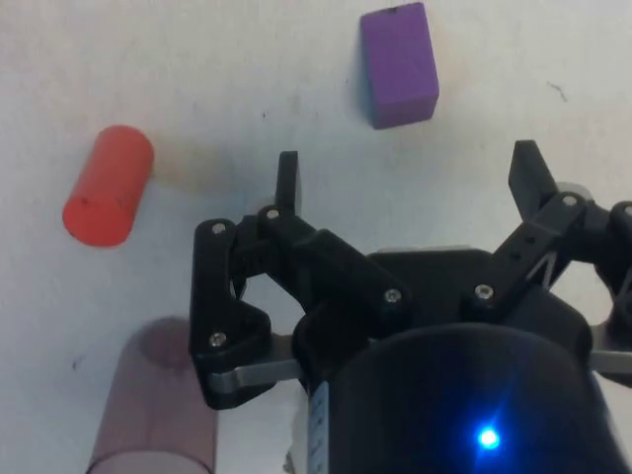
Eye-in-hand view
depth from camera for the red cylinder @ (108, 186)
=> About 269 millimetres.
What depth does the camera see the purple triangular block @ (398, 65) at?
=> Around 278 millimetres.
What's the difference between how far point (510, 37) is and how far point (343, 267) is from the camera?
=> by 148 millimetres
Find the distance between the translucent purple cup @ (154, 405) and the camera.
=> Approximately 342 millimetres.
Find the depth of point (395, 224).
=> Approximately 357 millimetres.
